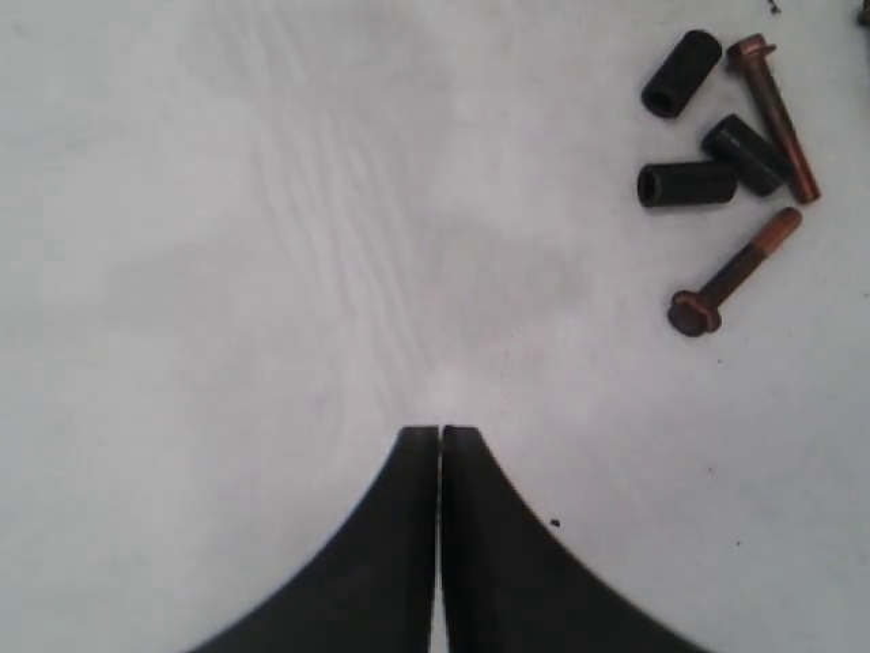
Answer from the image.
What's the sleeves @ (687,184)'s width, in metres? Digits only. 0.017
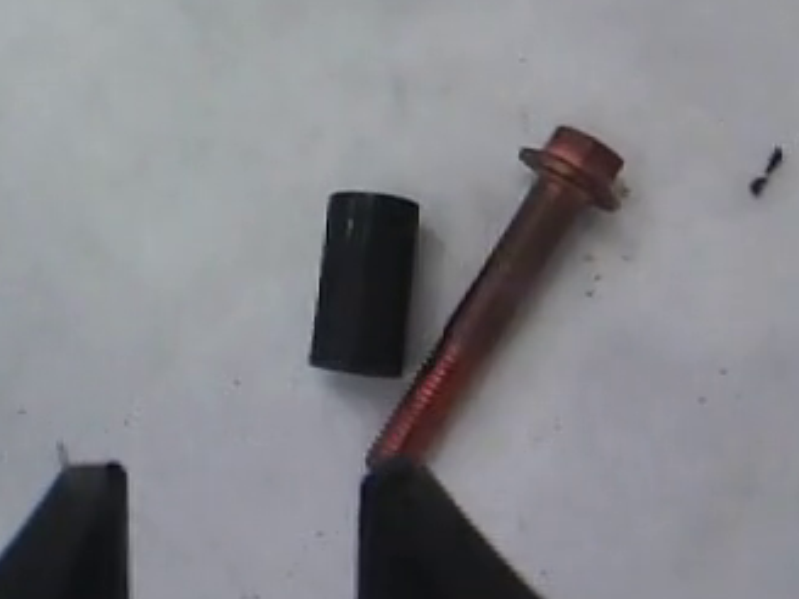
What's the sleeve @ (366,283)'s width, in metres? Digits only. 0.018
